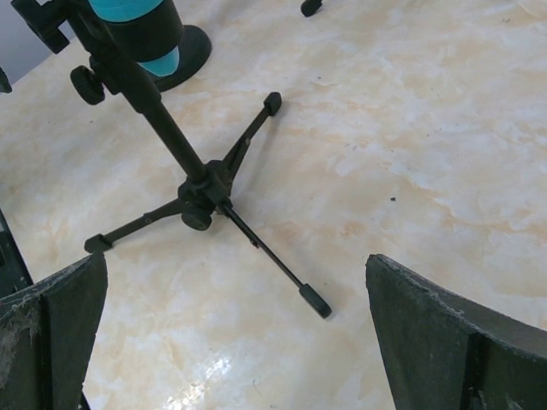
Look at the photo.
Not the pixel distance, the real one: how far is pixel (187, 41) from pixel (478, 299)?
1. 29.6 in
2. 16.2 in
2
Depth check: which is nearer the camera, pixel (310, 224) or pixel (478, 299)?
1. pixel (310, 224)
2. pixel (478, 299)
2
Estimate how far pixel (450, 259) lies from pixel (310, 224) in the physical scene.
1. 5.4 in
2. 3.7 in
2
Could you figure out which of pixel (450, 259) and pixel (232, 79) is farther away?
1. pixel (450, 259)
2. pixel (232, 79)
2
